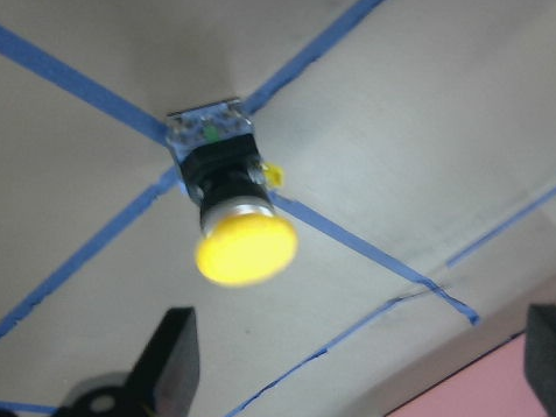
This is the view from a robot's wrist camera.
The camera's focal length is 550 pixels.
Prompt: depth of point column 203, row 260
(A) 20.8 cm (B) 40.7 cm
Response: A

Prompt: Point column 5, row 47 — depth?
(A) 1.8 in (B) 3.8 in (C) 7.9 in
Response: C

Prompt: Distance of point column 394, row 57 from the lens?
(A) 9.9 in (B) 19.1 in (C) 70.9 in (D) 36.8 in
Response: A

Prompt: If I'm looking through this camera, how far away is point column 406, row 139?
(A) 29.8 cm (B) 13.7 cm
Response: A

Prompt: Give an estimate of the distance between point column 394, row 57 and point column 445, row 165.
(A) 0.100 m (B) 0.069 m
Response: A

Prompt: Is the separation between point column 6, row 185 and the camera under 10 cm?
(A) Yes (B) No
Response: B

